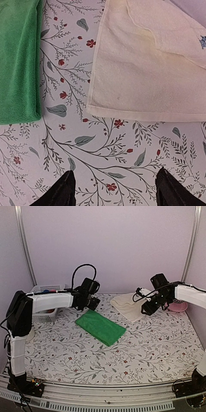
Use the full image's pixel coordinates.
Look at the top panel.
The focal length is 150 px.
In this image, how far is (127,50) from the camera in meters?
0.238

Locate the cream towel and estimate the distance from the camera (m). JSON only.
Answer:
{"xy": [148, 81], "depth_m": 0.236}

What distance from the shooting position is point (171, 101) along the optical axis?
23.3 centimetres

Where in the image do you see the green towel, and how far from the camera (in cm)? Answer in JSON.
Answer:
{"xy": [7, 64], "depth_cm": 21.1}

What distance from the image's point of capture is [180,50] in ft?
0.745

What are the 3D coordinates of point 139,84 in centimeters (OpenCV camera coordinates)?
(5.9, -3.1, 23.4)

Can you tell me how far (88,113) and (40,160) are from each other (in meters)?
0.112

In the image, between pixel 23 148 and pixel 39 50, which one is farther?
pixel 39 50

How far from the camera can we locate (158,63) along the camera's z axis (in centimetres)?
24.3

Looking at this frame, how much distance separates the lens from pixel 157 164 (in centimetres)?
22.2

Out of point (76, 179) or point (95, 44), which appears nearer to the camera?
point (76, 179)

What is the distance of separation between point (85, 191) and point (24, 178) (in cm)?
10.5

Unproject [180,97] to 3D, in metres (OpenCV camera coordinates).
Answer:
(0.136, -0.010, 0.236)

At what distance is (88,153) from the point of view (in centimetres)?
21.8

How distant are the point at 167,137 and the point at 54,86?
205 millimetres

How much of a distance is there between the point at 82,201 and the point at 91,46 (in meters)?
0.261

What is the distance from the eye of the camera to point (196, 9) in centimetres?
25.7

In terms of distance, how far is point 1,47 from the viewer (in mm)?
213
